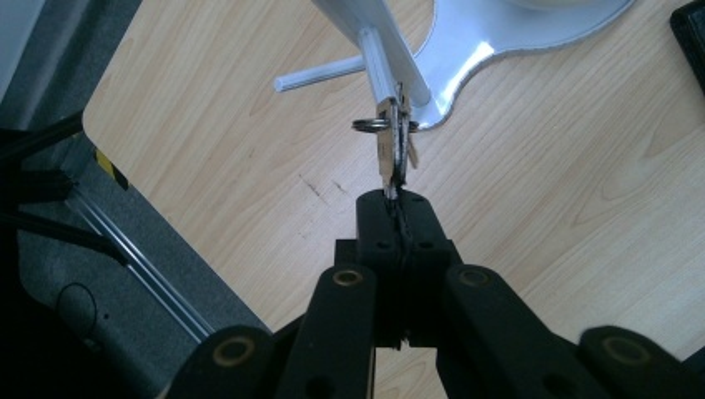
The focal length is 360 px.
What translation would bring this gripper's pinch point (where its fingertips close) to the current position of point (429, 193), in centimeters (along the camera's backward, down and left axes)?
(-20.6, -1.3, -5.8)

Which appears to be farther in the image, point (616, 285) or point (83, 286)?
point (83, 286)

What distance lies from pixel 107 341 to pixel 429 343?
1.569 m

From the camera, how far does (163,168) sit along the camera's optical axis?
40.0 cm

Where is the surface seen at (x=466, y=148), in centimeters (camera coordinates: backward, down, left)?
(-30.7, -4.4, -9.7)

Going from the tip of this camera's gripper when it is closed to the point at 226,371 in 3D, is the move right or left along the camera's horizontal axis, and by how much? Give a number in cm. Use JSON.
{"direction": "left", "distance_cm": 2.8}

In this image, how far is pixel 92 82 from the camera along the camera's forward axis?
122.0 cm

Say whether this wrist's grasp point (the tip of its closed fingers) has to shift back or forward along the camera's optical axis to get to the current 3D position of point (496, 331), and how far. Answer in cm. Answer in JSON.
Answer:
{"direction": "back", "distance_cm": 5.6}

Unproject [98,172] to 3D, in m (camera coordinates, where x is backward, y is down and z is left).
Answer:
(-1.212, -0.094, 0.860)

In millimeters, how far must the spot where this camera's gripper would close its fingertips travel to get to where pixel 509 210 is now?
224

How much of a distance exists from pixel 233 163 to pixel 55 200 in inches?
49.03

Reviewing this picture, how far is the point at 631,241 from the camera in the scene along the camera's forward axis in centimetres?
27.9

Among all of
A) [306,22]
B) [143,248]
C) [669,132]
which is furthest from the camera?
[143,248]

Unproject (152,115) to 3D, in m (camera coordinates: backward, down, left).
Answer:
(-0.398, -0.094, 0.222)

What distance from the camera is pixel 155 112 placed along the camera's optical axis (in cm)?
39.6

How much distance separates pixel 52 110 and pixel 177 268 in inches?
29.80

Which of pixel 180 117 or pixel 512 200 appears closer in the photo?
pixel 512 200

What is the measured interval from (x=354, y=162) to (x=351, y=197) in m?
0.033

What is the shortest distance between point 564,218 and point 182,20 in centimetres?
41.4

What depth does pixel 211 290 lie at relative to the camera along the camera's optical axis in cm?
112.4

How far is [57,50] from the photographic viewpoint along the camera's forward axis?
121.8cm

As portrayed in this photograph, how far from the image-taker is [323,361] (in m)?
0.052

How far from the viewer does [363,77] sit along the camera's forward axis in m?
0.326

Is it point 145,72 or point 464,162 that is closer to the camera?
point 464,162

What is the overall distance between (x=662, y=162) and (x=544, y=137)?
8.4cm

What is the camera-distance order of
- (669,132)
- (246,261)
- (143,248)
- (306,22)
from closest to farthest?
(669,132) < (306,22) < (246,261) < (143,248)

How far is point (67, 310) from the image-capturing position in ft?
4.347
